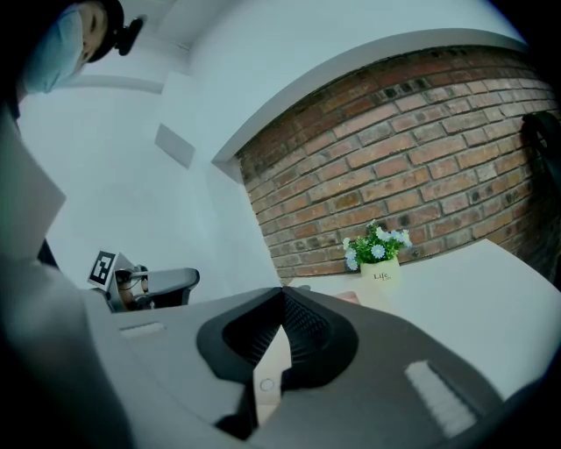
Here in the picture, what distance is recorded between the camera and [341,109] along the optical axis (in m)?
0.35

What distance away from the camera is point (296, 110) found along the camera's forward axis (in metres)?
0.43

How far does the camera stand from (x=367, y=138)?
340 millimetres

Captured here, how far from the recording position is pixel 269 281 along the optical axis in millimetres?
628

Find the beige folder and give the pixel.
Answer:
(267, 373)

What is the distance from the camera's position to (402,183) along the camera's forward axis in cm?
31.4

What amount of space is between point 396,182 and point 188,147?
2.743 feet

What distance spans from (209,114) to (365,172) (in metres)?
0.70

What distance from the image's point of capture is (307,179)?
479 mm

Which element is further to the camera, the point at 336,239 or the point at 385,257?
the point at 336,239

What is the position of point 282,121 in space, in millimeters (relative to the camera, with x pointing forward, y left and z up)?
(473, 4, 417)

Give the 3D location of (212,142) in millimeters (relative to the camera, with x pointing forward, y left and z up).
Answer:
(498, 316, 355)

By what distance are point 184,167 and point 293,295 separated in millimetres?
784

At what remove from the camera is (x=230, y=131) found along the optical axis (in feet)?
1.43

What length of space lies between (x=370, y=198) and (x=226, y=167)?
0.64 metres

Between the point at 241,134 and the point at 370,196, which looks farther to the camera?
the point at 241,134

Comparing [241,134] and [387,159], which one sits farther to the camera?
[241,134]

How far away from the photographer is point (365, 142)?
34.7 cm
